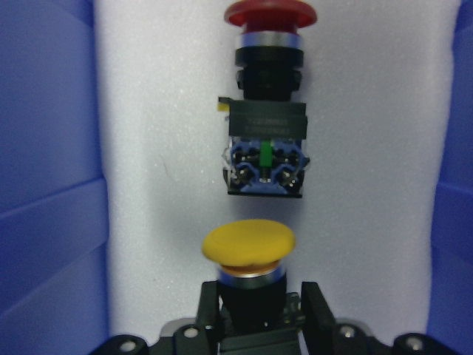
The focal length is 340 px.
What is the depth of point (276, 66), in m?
0.137
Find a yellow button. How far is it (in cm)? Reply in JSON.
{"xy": [248, 242], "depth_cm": 14.1}
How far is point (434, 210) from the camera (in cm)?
17.4
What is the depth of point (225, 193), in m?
0.176
